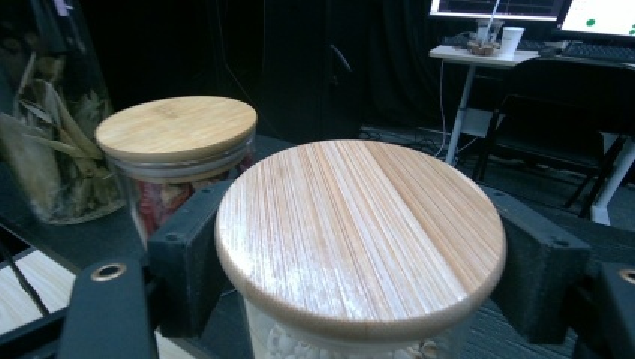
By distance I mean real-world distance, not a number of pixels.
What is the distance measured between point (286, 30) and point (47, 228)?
60.80 inches

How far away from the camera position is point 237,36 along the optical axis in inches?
61.10

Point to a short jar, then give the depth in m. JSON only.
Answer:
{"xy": [360, 238], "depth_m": 0.060}

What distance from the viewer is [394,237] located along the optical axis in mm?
60

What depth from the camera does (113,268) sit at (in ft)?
0.207

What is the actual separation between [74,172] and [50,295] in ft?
1.096

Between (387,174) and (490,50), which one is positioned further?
(490,50)

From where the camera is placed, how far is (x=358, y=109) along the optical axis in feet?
7.186

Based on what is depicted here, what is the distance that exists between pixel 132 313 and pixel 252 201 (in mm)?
29

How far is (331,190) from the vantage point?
7.2 cm

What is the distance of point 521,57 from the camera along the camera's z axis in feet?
4.165

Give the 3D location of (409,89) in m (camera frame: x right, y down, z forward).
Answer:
(0.597, -0.580, 2.092)

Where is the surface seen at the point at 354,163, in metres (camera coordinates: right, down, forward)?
(0.009, -0.004, 0.081)

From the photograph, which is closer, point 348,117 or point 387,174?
point 387,174

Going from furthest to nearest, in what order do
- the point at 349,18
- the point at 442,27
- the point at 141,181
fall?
the point at 442,27
the point at 349,18
the point at 141,181

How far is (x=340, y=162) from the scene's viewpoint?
0.082 metres

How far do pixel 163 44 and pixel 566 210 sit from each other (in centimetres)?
205.6

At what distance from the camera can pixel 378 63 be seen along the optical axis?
213.1cm
